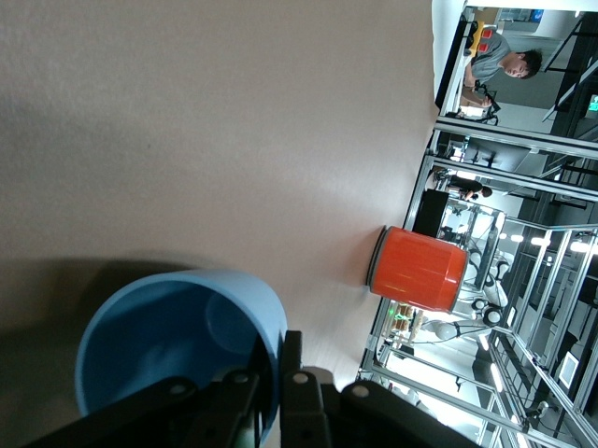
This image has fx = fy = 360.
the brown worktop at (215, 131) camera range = 196 mm
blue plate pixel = not in this picture
